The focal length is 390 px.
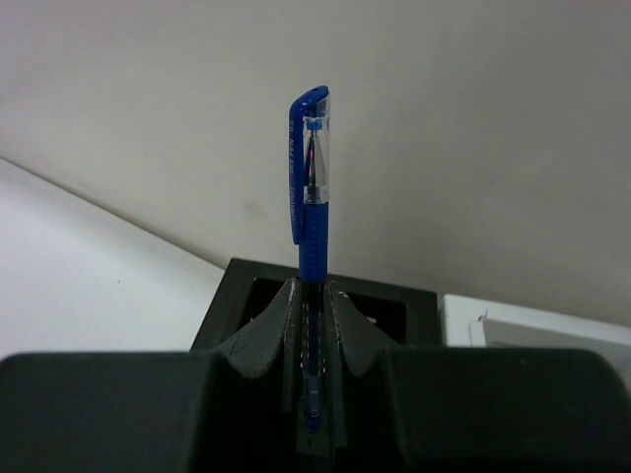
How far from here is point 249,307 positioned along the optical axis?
0.188m

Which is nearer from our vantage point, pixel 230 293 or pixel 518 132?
pixel 518 132

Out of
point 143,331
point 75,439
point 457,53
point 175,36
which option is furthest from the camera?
point 143,331

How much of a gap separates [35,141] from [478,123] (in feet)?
1.381

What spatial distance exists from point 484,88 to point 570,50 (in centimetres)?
3.1

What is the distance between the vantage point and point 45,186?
436 millimetres

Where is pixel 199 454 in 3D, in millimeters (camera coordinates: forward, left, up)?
(34, 10, -20)

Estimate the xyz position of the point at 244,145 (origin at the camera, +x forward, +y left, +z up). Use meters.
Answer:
(0.252, 0.044, 0.058)

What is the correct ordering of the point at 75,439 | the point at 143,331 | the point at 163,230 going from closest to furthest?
the point at 75,439, the point at 143,331, the point at 163,230

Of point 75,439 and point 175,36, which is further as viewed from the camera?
point 175,36

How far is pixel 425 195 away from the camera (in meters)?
0.209

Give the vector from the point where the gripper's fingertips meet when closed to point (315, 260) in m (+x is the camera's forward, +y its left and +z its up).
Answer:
(-0.018, -0.001, 0.012)

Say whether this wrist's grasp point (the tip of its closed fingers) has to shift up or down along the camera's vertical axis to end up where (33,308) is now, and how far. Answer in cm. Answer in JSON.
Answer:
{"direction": "down", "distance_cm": 4.1}

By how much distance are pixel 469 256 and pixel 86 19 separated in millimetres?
282

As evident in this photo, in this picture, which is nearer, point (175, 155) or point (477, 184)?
point (477, 184)

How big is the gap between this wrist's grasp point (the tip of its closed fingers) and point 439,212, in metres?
0.099

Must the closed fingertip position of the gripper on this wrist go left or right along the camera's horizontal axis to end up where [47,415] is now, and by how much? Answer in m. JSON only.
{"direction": "left", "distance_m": 0.021}

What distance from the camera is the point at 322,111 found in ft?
0.361

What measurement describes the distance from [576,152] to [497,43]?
5.6cm

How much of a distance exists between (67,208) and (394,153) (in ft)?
1.215

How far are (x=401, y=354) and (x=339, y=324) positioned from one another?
6.3cm

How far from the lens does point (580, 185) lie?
0.167 meters

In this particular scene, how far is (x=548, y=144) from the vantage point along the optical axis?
0.163 metres

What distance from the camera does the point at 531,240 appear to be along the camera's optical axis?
195 mm

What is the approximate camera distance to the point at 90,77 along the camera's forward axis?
11.17 inches

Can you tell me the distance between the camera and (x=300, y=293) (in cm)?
13.3

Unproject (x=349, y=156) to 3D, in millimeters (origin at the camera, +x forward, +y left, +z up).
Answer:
(217, -21, 44)
